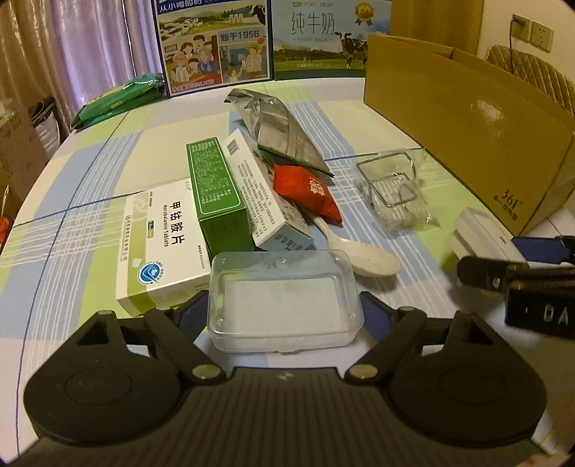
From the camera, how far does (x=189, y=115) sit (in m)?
0.399

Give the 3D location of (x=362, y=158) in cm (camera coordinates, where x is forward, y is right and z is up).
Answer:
(29.7, 8.9, 8.3)

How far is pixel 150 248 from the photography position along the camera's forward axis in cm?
17.9

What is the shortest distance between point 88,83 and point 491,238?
1.706 metres

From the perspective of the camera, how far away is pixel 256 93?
0.294m

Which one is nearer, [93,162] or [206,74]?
[93,162]

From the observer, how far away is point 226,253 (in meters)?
0.159

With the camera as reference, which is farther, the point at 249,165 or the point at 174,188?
the point at 174,188

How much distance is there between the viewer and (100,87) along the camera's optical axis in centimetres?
106.2

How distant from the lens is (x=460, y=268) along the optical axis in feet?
0.460

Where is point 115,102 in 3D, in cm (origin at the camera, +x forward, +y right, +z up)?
(42.4, -35.1, 26.2)

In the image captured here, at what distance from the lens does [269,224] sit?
0.173m

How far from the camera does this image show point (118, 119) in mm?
423

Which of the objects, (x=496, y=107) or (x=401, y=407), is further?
(x=496, y=107)

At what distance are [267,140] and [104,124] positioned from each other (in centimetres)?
41.9

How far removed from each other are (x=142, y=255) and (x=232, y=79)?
1.487 ft

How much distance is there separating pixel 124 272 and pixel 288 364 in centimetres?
12.7
